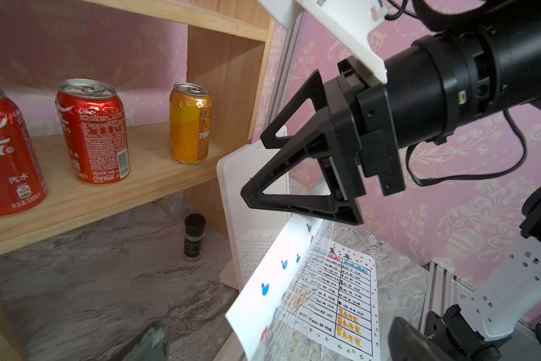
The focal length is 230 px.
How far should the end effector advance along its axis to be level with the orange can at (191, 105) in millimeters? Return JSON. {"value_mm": 308}
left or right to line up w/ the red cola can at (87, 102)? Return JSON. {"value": "left"}
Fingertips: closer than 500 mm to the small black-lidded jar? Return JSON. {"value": true}
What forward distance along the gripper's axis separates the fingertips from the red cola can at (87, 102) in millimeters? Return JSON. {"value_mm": 208}
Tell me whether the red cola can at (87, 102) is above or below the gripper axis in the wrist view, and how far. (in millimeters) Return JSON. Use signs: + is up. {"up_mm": 64}
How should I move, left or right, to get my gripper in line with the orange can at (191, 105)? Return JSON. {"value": "left"}
